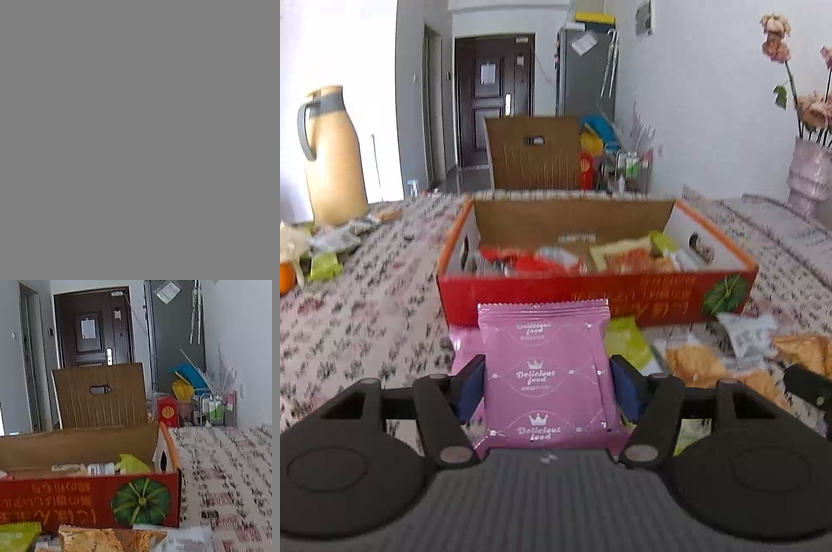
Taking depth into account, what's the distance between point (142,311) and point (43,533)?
Roughly 4.74 meters.
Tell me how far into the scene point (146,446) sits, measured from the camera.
Roughly 0.51 meters.
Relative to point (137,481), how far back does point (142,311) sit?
Roughly 4.41 meters.
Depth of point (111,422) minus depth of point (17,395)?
Roughly -1.91 meters.
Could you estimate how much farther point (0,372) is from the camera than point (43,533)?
Roughly 2.53 meters.
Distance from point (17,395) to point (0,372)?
Roughly 0.46 meters.
